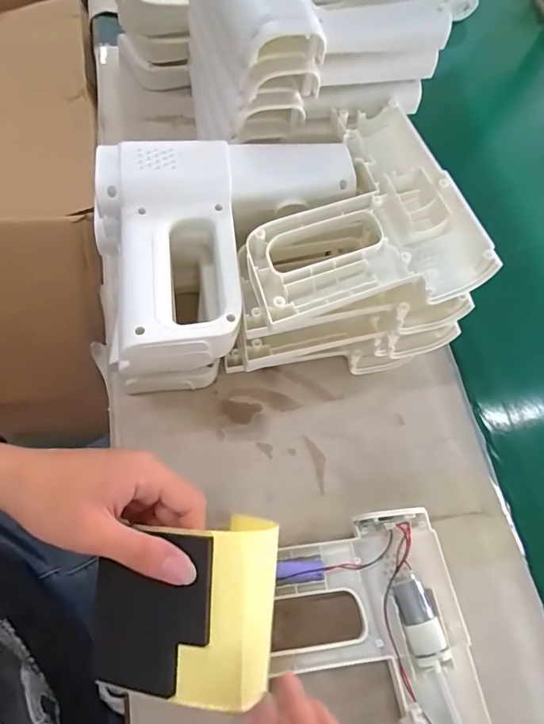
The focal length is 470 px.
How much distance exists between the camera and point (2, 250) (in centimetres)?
51.5

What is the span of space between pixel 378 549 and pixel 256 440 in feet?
0.460

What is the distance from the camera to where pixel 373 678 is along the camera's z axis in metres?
0.372

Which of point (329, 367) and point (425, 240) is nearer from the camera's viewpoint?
point (425, 240)

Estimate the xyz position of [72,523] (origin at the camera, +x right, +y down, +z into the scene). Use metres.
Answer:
(-0.116, 0.095, 0.277)

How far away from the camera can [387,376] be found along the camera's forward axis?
47.4 centimetres

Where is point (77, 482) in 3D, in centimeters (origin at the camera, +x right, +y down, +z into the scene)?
(-11.7, 7.2, 28.5)

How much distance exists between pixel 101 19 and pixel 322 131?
40.0cm

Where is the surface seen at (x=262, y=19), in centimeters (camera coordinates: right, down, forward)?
(-0.7, -25.7, 35.6)

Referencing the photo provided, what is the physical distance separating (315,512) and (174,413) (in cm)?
15.3

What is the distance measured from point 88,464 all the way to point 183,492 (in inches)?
2.40

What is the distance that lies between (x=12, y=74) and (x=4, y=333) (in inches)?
16.58

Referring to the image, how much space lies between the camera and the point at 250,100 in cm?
40.5

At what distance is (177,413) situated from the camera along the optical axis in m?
0.435

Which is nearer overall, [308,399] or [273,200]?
[273,200]

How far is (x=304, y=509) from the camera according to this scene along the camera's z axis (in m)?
0.416

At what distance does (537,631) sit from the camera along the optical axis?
15.45 inches

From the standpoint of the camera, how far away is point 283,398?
456 mm

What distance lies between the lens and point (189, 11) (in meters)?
0.523

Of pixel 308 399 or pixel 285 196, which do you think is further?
pixel 308 399

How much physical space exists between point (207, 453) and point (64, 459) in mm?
148
